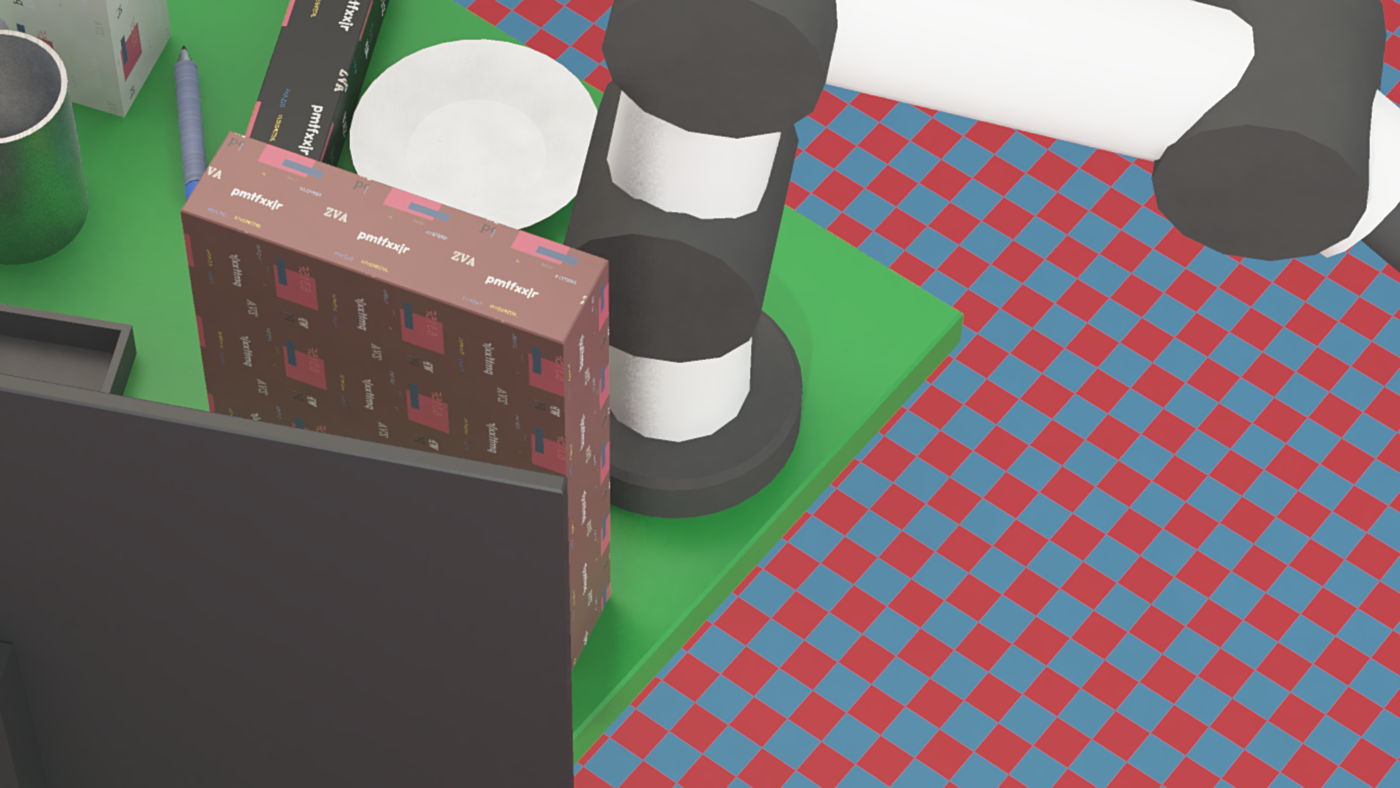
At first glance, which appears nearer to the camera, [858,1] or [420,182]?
[858,1]

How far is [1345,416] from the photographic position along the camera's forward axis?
10.749 ft

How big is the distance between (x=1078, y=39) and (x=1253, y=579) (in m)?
1.328

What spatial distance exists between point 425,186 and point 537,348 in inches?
16.70

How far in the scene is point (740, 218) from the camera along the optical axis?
2.001 meters

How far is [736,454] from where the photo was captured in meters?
2.142

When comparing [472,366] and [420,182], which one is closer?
[472,366]

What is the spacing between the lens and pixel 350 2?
7.576 feet

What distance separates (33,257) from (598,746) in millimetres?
954

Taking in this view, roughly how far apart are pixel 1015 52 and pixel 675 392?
303 millimetres

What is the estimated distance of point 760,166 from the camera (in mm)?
1975

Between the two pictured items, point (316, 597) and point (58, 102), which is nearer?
point (316, 597)

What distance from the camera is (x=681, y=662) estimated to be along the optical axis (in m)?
3.134

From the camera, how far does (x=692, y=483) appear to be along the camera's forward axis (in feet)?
7.000

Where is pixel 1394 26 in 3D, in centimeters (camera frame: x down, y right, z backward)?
(-31.8, 60.1, -351.4)

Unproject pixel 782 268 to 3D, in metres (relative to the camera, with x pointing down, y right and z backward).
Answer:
(-0.070, 0.046, -2.257)

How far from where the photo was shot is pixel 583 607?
2082 millimetres
